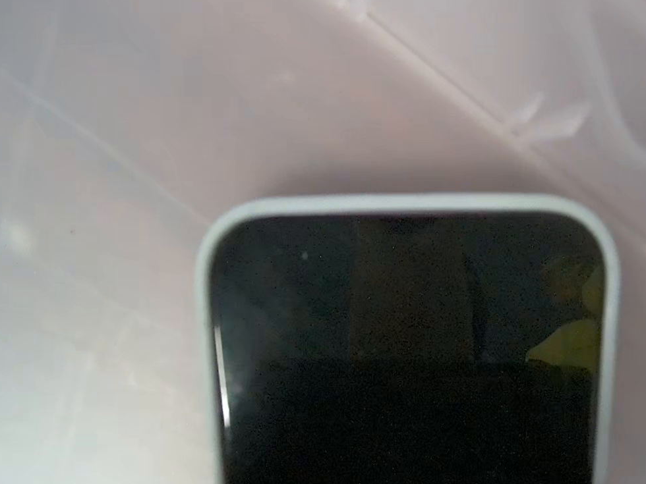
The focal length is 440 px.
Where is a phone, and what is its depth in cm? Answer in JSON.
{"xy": [412, 323], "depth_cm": 8.0}
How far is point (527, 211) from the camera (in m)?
0.076
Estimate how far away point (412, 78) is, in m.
0.085
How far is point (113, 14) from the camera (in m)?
0.083
